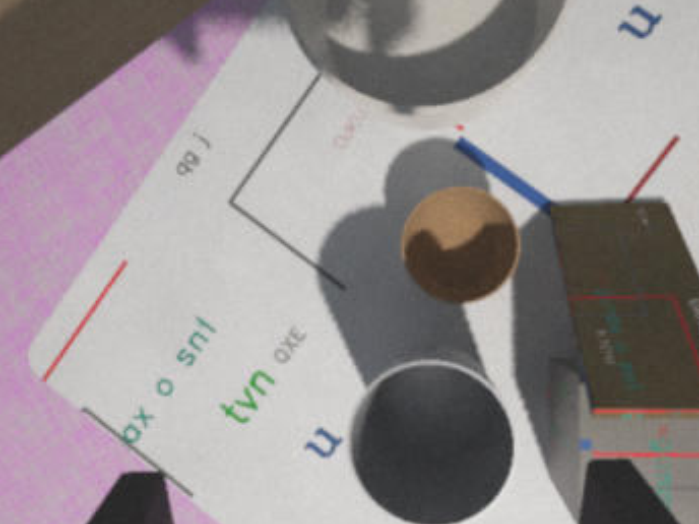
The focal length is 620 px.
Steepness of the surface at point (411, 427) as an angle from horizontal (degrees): 0°
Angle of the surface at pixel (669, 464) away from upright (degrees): 90°
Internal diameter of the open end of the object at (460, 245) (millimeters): 52 mm
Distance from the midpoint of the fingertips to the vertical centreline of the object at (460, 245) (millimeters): 66 mm
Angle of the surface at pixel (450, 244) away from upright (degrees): 90°
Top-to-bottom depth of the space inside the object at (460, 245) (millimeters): 36 mm
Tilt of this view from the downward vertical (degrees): 9°
